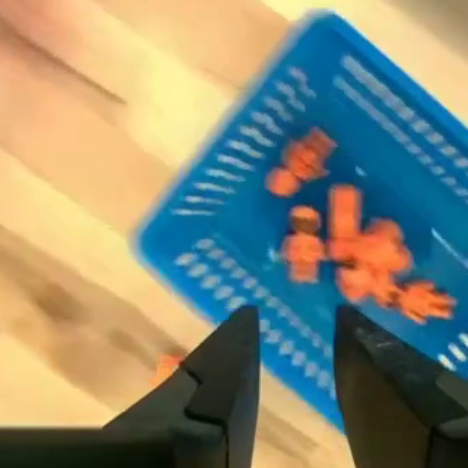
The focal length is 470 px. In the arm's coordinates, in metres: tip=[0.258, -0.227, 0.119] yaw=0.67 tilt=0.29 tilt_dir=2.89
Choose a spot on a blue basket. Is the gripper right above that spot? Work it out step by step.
Blue basket: pixel (380, 271)
Where the gripper would land: (327, 261)
Offset right in the image: about 0.025 m
Offset up in the image: about -0.003 m
Image right, in the arm's axes = (cos(yaw), sin(yaw)) = (cos(0.67), sin(0.67)) = (0.784, 0.621)
Image up, in the arm's axes = (-sin(yaw), cos(yaw)) = (-0.621, 0.784)
Move = offset right * image right + offset up * image up = 0.025 * (0.784, 0.621) + (-0.003) * (-0.621, 0.784) = (0.021, 0.013) m
Goal = tip + move = (0.258, -0.227) + (0.021, 0.013) = (0.279, -0.214) m
Distance to move = sqrt(0.021^2 + 0.013^2) = 0.025 m
Lined up (within 0.02 m)? 0.025 >= 0.02, so no
